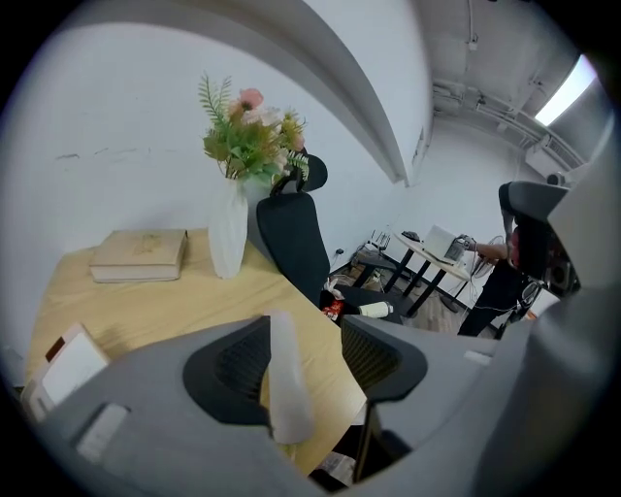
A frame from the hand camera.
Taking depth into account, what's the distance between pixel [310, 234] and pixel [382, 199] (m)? Approximately 1.55 m.
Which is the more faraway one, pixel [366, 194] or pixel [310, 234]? Pixel [366, 194].
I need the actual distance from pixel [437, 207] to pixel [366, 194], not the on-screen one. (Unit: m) Approximately 1.87 m.
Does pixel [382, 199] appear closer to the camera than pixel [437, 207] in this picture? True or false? True.
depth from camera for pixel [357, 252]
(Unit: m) Approximately 1.90 m.
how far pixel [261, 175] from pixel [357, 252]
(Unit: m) Approximately 1.85 m.
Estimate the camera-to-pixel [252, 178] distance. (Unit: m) Approximately 0.21 m.
